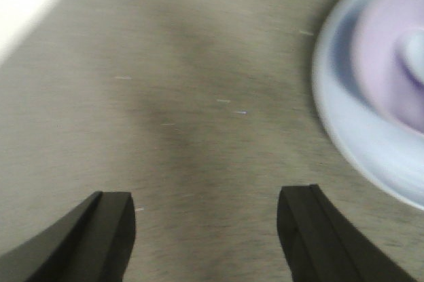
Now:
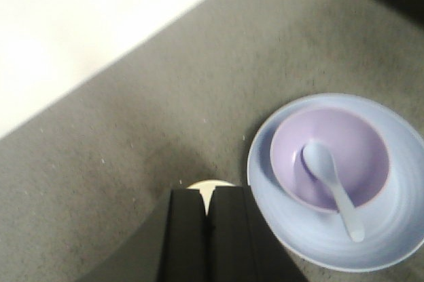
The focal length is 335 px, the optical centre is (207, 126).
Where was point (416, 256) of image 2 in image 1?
out of view
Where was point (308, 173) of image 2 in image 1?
[410, 80]
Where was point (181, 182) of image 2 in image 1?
[224, 98]
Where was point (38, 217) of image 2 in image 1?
[63, 146]
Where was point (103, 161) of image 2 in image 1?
[126, 76]
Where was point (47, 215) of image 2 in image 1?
[72, 143]
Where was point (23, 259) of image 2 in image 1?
[54, 193]
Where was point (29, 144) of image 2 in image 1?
[40, 59]
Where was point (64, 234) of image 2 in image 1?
[93, 165]
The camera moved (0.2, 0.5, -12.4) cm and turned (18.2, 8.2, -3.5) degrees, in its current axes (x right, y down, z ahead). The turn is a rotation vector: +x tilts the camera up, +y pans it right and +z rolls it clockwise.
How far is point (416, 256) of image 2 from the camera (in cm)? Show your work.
In image 1: out of view, so can't triangulate
Depth ≈ 39.2 cm
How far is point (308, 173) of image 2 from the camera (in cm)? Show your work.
In image 1: (410, 80)
Lens distortion: small
Without the rotation = (410, 80) rotated by (-18.2, -8.2, 3.5) degrees = (350, 197)
Disparity in x = 350 - 308 = 42 px
Pixels from centre = 350 - 207 = 143 px
Depth = (focal length * move right - pixels from centre * move ahead) / disparity = (335 * 0.2 - 143 * (-12.4)) / 42 = (67 - (-1773.2)) / 42 = 1840.2 / 42 = 43.8 cm
